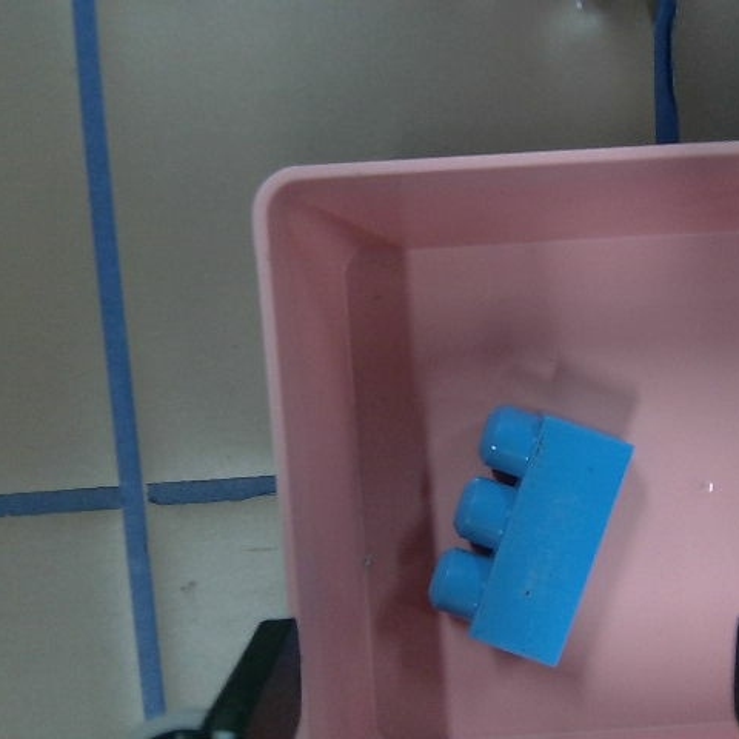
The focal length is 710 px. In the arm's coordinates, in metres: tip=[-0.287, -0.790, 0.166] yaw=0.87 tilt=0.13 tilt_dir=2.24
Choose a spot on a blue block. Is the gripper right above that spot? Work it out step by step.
Blue block: at (536, 527)
Going straight down, the gripper lands at: (493, 520)
Offset right in the image ≈ 0.017 m
Offset up in the image ≈ -0.003 m
Image right, in the arm's axes = (cos(yaw), sin(yaw)) = (cos(0.87), sin(0.87)) = (0.645, 0.764)
Image up, in the arm's axes = (-sin(yaw), cos(yaw)) = (-0.764, 0.645)
Move = offset right * image right + offset up * image up = 0.017 * (0.645, 0.764) + (-0.003) * (-0.764, 0.645) = (0.013, 0.011) m
New position = tip + move = (-0.287, -0.790) + (0.013, 0.011) = (-0.274, -0.779) m
Distance to move = sqrt(0.013^2 + 0.011^2) = 0.017 m
Lined up (within 0.02 m)? 0.017 < 0.02, so yes
